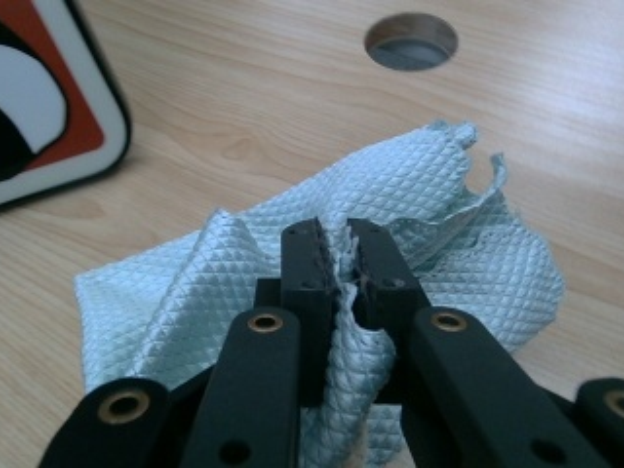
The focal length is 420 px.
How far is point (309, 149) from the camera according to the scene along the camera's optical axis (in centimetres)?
19.8

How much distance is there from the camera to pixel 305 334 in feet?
0.259

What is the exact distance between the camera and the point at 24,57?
0.159 metres

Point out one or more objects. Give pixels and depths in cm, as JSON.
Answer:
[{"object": "crumpled pale blue cloth", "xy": [429, 225], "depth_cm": 10.3}]

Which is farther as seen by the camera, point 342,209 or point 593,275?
point 593,275

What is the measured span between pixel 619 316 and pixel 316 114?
149 millimetres

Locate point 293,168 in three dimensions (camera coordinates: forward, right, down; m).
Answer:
(0.193, -0.009, -0.030)

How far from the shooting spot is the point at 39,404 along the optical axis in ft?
0.489

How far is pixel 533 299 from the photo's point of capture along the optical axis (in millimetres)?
103

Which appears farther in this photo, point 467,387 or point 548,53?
point 548,53

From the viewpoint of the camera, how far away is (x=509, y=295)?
0.102 m

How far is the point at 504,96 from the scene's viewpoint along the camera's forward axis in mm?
204

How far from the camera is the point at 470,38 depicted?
8.91 inches

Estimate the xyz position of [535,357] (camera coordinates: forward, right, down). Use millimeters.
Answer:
(145, 75, 42)

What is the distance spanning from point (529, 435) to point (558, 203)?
5.81 inches

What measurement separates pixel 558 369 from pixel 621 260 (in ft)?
0.166

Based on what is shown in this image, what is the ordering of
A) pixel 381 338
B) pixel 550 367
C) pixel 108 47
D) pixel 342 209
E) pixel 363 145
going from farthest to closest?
pixel 108 47 → pixel 363 145 → pixel 550 367 → pixel 342 209 → pixel 381 338

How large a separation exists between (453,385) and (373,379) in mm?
21
